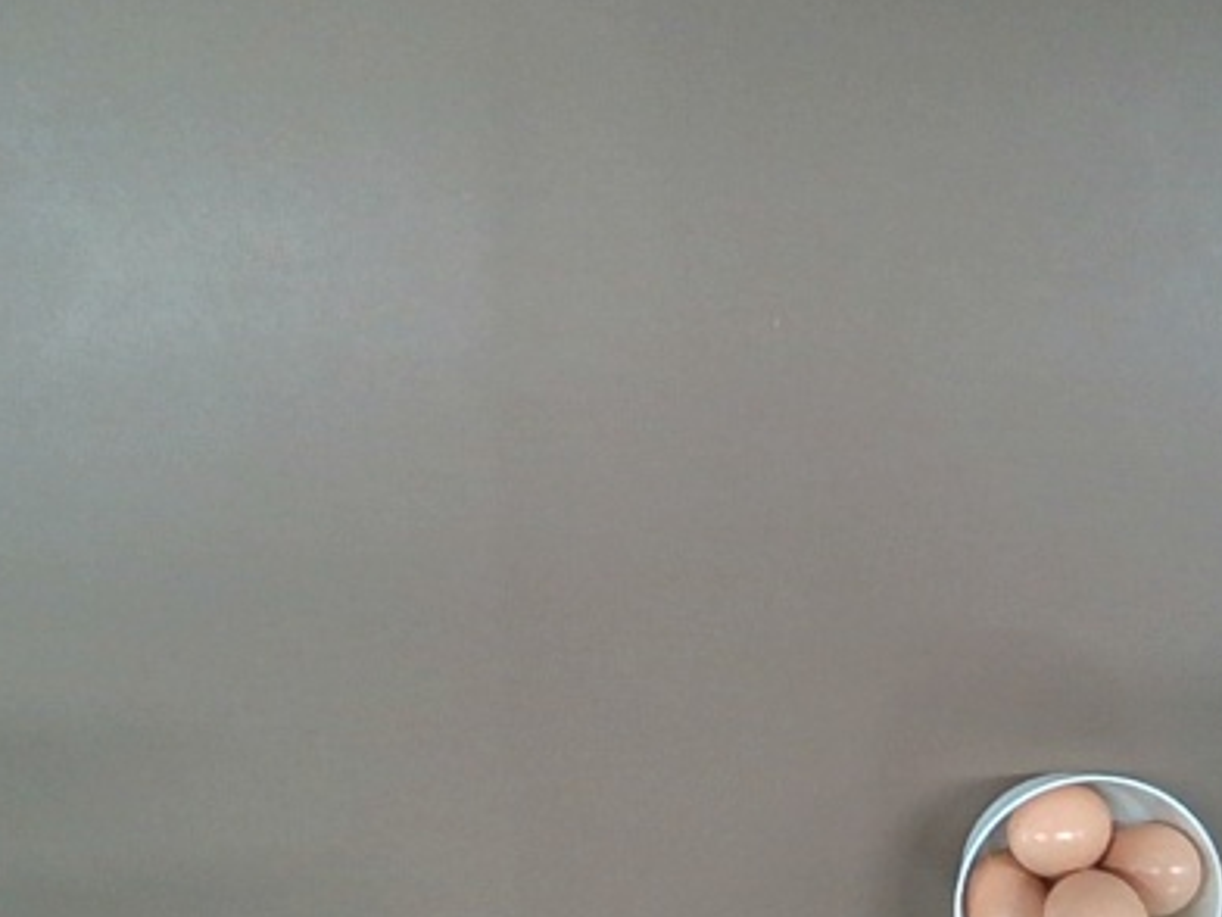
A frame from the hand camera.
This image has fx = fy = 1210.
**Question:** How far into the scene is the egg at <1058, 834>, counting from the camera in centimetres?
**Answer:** 51.3cm

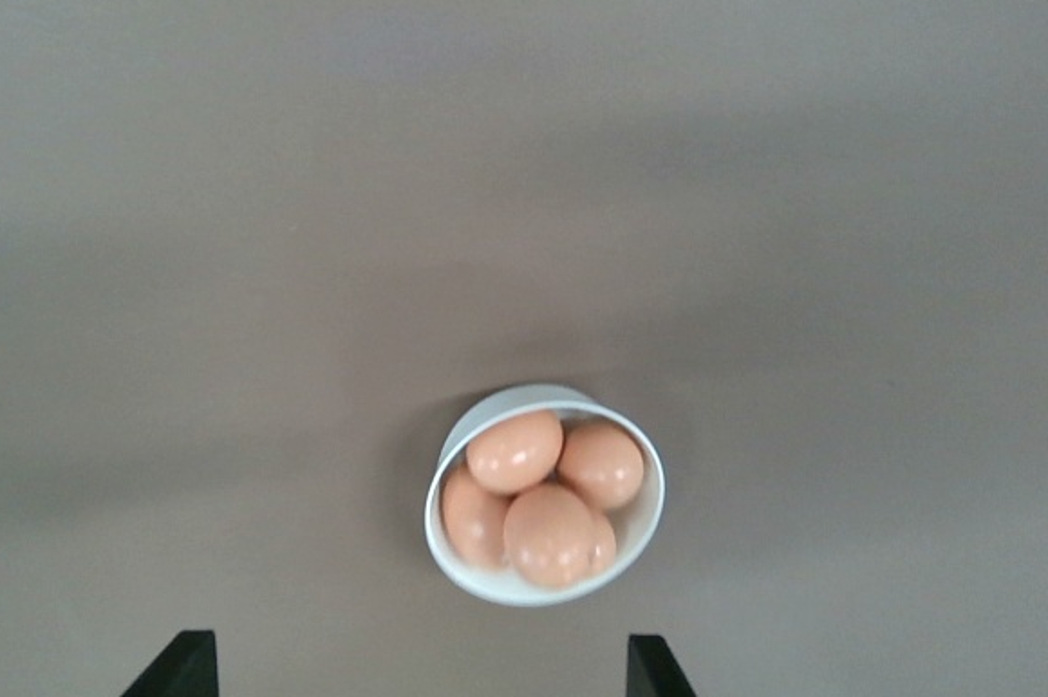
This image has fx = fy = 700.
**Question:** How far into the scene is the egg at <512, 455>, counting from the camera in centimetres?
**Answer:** 31.8cm

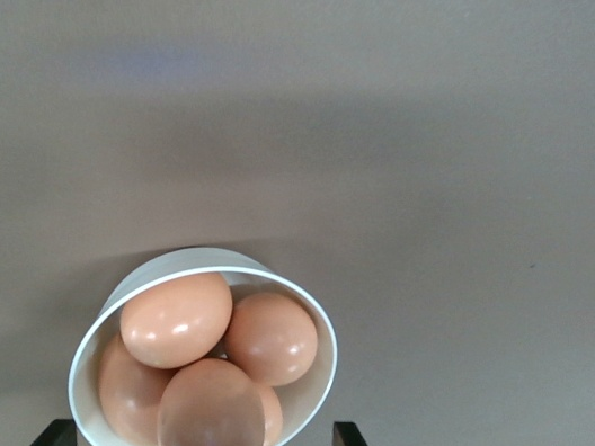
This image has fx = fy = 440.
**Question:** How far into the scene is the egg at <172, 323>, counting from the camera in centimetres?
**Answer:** 16.9cm

